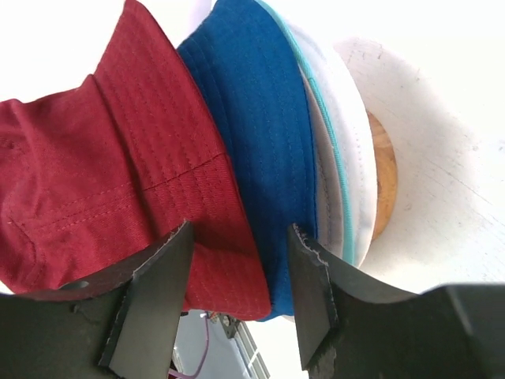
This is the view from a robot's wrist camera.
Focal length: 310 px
Sweeping across the image from its right edge, which of the red hat seen at (113, 159) or the blue hat seen at (239, 58) would the gripper draw level with first? Answer in JSON.
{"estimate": "the blue hat"}

Scanning this photo from top to bottom, which of the blue hat seen at (239, 58) or the red hat seen at (113, 159) do you reach last? Answer in JSON.
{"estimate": "the red hat"}

Using only one horizontal arrow key, which one, right or left, walks a crosshair from the blue hat seen at (239, 58) onto the red hat seen at (113, 159)? Answer in JSON.
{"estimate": "left"}

